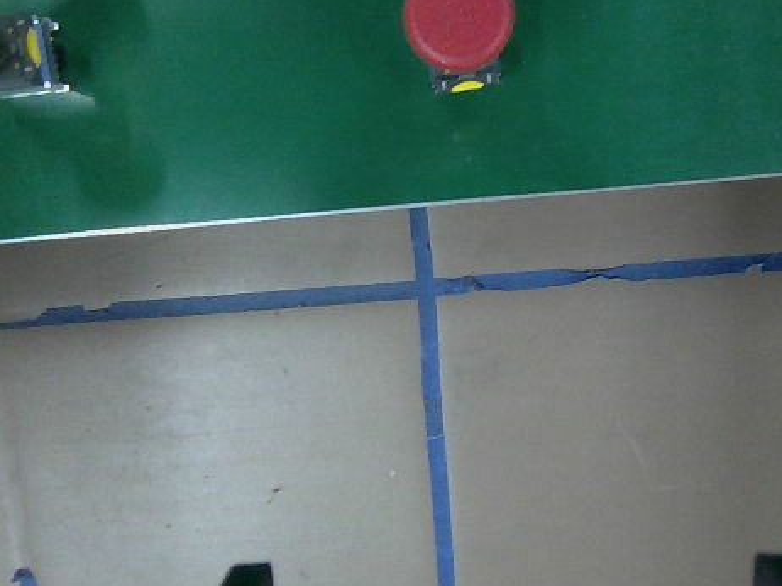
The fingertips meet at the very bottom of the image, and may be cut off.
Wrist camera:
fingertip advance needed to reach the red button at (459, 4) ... 6.0 in
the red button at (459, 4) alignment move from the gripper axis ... 0.3 in left; 5.9 in up
